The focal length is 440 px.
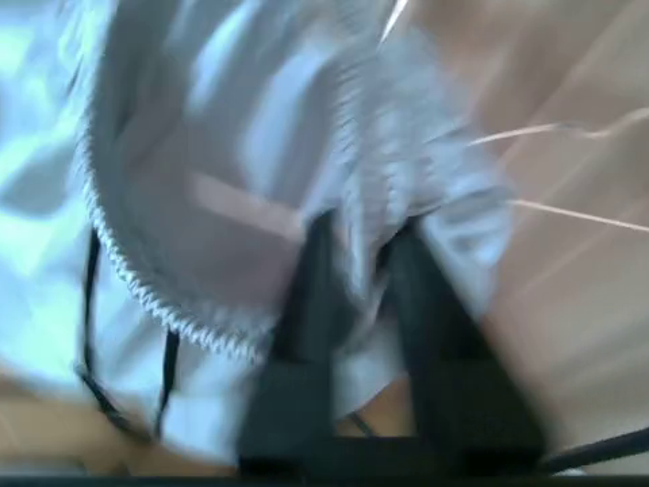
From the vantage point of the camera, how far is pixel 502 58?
0.611 m

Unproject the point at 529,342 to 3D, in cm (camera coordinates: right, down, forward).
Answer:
(41.3, 20.1, 86.8)

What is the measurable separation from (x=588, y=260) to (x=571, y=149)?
0.641 feet

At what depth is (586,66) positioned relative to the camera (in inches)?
21.89

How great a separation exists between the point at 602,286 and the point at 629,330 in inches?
3.69

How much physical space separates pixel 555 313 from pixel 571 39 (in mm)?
474

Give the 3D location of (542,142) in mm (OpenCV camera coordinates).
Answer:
(327, -150, 644)

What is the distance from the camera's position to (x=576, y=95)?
0.580m

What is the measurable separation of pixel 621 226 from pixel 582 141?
0.479ft

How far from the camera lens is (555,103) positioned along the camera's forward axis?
1.975 feet

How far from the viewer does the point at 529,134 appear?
65.1 cm

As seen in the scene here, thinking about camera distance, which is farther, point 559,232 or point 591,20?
point 559,232

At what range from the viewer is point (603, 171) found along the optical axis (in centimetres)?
61.5

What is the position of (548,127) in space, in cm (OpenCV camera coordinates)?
(32.6, -16.8, 62.6)

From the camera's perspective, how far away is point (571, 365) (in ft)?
2.729

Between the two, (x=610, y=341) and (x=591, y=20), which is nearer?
(x=591, y=20)

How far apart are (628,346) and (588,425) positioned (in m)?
0.233

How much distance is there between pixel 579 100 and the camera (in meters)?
0.582

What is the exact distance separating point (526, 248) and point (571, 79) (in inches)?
11.77

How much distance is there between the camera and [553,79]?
587 millimetres
